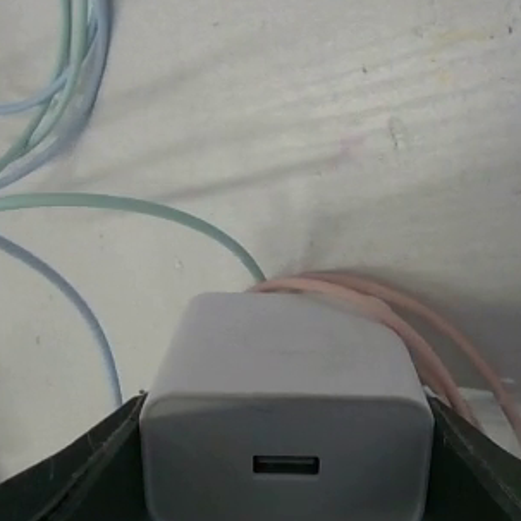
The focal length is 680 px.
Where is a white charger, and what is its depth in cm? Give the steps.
Position in the image: (286, 423)
Endpoints: (143, 410), (432, 418)
Size in pixels = √((432 − 143)² + (418 − 410)²) = 289 px
Physical size ≈ 5.0 cm
Depth = focal length × physical size / size in pixels = 680 × 5.0 / 289 = 11.8 cm
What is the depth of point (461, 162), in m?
0.15
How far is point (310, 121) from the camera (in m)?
0.17
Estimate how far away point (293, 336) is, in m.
0.14
